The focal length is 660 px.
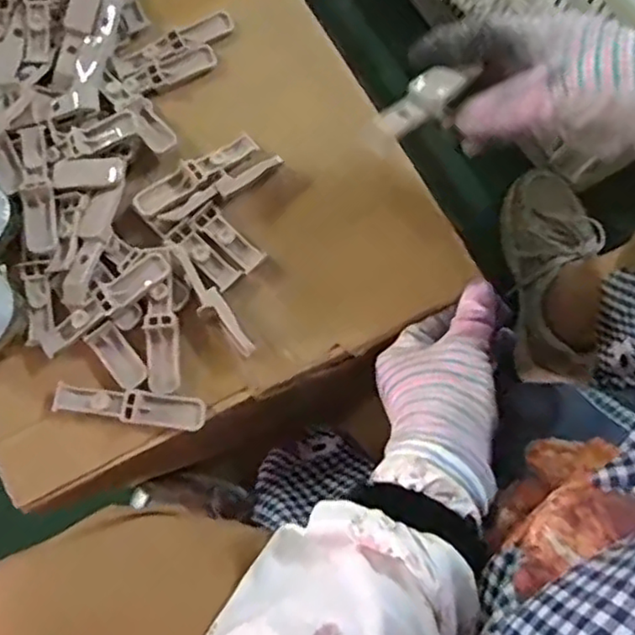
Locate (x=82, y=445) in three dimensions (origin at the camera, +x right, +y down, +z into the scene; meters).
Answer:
(-0.159, 0.086, 0.448)

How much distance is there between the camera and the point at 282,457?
560mm

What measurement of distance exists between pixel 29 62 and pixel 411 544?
43.5 centimetres

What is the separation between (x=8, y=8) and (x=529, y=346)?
61.5 cm

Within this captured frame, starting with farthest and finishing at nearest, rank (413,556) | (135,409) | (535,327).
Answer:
(535,327), (135,409), (413,556)

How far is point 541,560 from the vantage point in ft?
1.143

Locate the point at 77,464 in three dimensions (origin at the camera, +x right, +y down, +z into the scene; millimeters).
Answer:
(-160, 97, 444)

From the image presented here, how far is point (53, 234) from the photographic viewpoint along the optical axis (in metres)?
0.458

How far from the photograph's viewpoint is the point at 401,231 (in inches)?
18.60

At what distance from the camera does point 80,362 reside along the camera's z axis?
18.15 inches

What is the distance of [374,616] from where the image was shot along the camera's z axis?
327 millimetres

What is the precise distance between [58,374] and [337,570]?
234mm

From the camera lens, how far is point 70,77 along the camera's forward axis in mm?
496

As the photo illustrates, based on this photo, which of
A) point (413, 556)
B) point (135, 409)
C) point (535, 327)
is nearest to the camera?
point (413, 556)

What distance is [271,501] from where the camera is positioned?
1.585ft

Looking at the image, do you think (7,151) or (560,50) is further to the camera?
(7,151)

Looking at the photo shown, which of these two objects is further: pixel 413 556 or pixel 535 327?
pixel 535 327

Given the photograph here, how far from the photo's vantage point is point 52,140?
0.476m

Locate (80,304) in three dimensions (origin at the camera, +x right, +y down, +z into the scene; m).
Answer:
(-0.163, -0.009, 0.447)

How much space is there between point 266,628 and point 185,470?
43.3 cm

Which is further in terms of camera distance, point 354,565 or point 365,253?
point 365,253

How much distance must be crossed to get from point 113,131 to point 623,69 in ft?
1.107

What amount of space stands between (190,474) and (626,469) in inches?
19.58
